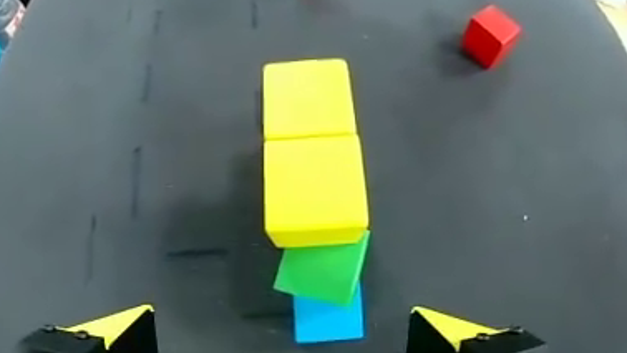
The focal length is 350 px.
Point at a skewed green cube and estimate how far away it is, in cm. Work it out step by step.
Pixel: (314, 272)
Edges: (284, 252), (360, 269)
Apparent size = √((360 - 284)² + (269 - 252)²) = 78 px
Real size ≈ 2.9 cm
Depth = focal length · real size / apparent size = 350 · 2.9 / 78 = 13.0 cm
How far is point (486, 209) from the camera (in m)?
0.182
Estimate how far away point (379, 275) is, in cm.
17.9
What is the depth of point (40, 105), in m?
0.250
